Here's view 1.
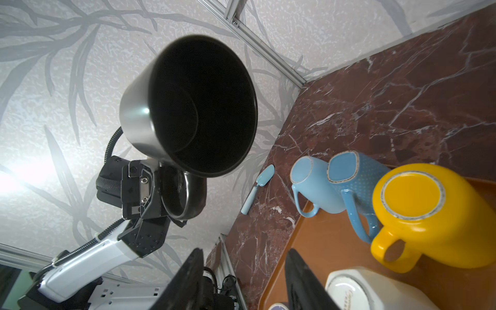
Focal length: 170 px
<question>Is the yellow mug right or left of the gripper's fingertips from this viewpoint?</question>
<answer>Right</answer>
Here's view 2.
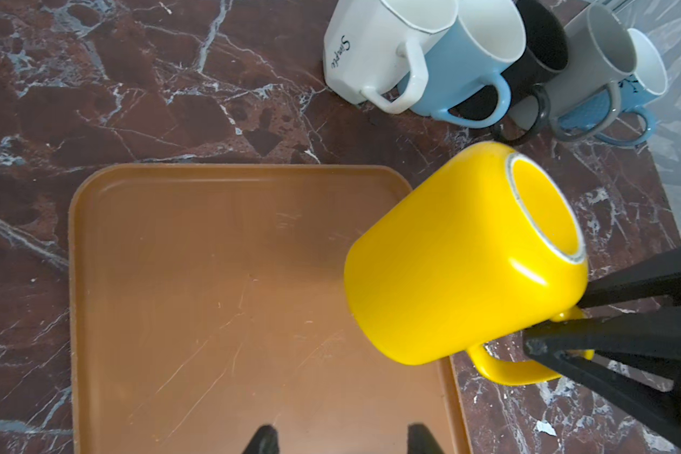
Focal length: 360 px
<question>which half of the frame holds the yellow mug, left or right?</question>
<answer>Right</answer>
